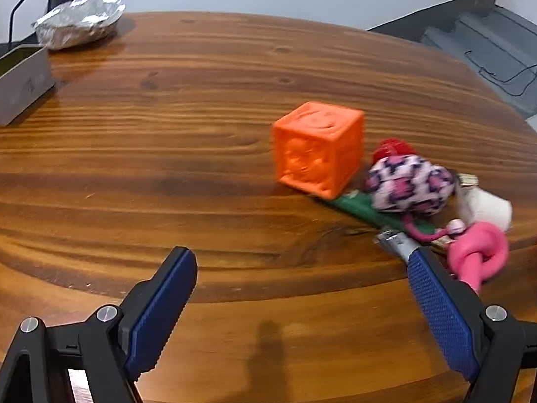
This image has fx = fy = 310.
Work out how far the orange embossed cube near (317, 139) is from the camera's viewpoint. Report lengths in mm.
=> 209 millimeters
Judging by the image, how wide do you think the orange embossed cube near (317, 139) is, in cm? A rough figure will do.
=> 7 centimeters
